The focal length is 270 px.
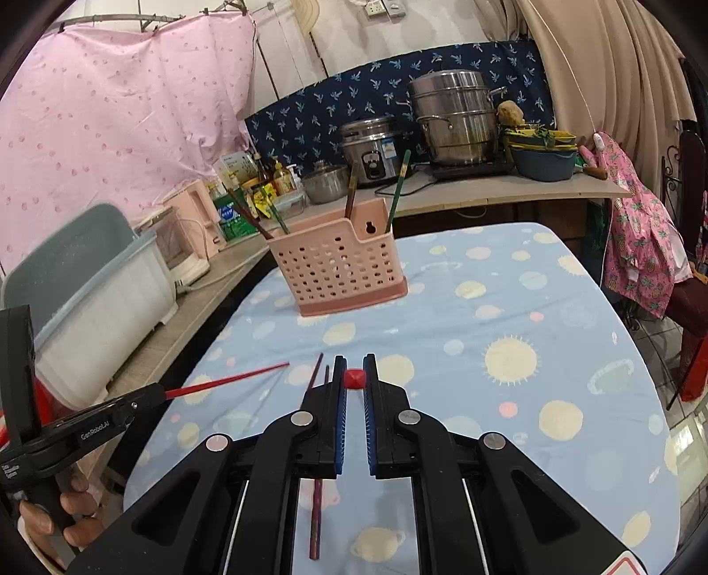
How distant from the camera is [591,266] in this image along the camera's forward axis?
2.302 feet

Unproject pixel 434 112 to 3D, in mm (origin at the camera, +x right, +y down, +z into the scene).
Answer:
(242, -568, 679)

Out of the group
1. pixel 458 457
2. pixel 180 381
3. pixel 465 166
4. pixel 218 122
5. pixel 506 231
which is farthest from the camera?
pixel 218 122

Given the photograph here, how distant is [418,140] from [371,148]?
13.35 inches

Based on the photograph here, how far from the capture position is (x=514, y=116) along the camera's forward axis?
26.85 inches

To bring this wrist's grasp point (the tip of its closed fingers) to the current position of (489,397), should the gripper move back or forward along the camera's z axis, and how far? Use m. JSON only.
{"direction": "forward", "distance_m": 0.109}

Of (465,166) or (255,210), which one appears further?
(255,210)

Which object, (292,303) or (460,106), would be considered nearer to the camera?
(292,303)

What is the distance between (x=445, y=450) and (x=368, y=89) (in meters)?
1.27

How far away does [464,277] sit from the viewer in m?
0.41

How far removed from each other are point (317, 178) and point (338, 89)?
49.1 cm

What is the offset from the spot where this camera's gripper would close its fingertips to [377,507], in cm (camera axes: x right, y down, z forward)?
(1.8, 14.4, 5.5)

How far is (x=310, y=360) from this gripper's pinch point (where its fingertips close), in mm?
252

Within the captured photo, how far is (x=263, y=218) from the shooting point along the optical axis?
108.4 centimetres

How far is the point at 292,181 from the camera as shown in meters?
1.12

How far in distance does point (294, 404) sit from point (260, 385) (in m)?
0.07

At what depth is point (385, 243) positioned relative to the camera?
38.0 centimetres

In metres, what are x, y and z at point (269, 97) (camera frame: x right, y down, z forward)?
(-0.452, -1.041, 1.098)

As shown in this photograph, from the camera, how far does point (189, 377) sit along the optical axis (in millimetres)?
416

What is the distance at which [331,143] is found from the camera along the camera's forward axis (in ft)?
3.77

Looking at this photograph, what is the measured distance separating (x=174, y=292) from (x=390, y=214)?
0.47m

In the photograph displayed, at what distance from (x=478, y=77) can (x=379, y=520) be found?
101.8cm

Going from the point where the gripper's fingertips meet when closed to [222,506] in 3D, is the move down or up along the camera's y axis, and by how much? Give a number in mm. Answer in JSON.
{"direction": "down", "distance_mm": 17}

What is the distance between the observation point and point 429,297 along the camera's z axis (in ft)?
1.31

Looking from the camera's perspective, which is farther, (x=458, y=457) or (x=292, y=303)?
(x=292, y=303)

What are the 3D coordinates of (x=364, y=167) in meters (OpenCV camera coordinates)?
(0.032, -0.464, 0.904)

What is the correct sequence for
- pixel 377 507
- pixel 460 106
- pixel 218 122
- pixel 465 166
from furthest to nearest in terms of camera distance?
pixel 218 122 → pixel 465 166 → pixel 460 106 → pixel 377 507
